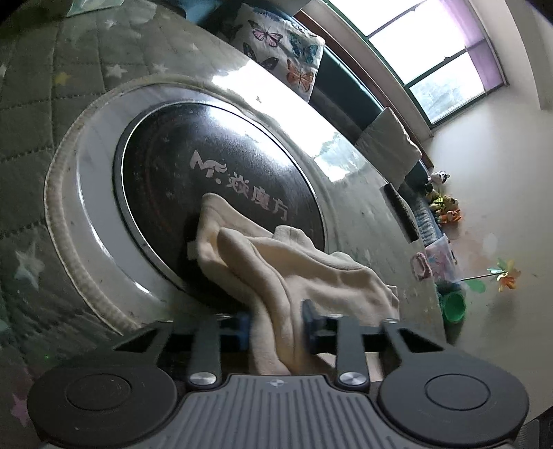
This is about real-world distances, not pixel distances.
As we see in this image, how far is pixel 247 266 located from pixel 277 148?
21.7 centimetres

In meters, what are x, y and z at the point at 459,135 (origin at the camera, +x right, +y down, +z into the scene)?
(2.035, -1.204, 2.180)

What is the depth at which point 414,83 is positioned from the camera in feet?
6.96

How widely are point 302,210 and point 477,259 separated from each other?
2.15m

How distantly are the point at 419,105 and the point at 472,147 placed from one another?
77.9 centimetres

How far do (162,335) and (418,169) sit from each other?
247.1cm

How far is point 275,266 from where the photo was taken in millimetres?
185

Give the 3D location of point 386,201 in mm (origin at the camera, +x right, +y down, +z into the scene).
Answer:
(258, -99, 571)

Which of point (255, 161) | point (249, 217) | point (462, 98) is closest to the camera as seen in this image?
point (249, 217)

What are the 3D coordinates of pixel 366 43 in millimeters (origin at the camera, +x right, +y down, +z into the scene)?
(866, -1966, 1847)

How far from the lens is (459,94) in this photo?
2089 millimetres

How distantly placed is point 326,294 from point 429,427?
16.5cm

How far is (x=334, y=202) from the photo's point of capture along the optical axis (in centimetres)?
35.5

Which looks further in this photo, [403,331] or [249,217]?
[249,217]

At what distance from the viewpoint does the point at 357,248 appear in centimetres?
34.2

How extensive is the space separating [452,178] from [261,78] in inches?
99.68

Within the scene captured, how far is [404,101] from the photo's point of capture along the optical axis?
2202 millimetres

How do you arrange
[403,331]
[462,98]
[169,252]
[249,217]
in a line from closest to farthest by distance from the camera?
[403,331] < [169,252] < [249,217] < [462,98]

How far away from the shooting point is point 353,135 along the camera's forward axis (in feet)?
5.98

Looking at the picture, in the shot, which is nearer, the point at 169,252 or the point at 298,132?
the point at 169,252

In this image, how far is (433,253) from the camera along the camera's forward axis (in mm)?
1793

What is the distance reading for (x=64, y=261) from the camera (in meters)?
0.10

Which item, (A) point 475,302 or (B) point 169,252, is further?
(A) point 475,302
